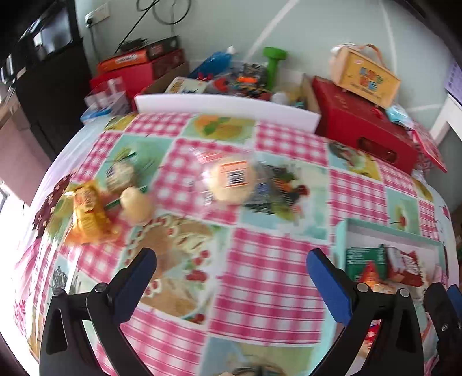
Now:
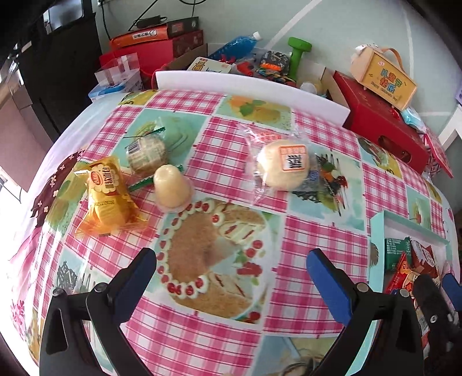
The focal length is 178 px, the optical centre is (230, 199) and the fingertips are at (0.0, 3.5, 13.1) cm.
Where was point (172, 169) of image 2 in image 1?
[134, 190]
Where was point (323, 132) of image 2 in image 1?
[286, 142]
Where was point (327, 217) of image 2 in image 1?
[282, 228]
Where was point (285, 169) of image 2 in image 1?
[227, 185]
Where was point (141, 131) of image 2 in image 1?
[119, 156]
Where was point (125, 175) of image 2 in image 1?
[104, 195]
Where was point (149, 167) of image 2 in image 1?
[121, 189]
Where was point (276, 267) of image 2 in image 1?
[221, 275]
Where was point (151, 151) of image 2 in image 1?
[123, 174]
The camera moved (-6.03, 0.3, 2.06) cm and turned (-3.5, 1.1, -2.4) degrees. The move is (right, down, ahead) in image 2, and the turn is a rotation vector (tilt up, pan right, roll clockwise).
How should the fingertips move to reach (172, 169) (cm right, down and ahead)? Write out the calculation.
Same point in image 1: (134, 190)
Lens distortion: too large to triangulate
Depth by eye ≈ 16.3 cm
Right of the camera ≈ -5.5 cm
Down from the camera ≈ -2.9 cm
From the fingertips = (right, down, depth) − fingertips = (-5.5, -2.9, 16.3) − (0.0, 3.5, 13.1) = (-5.5, -6.4, 3.2) cm
Is that point where the fingertips would close? no
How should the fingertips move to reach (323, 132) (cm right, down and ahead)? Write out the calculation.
Same point in image 1: (286, 142)
Lens distortion: too large to triangulate
Depth by eye ≈ 24.7 cm
Right of the camera ≈ 15.2 cm
Down from the camera ≈ -10.8 cm
From the fingertips = (right, down, depth) − fingertips = (15.2, -10.8, 24.7) − (0.0, 3.5, 13.1) = (15.2, -14.3, 11.6) cm
Is that point where the fingertips would close? no
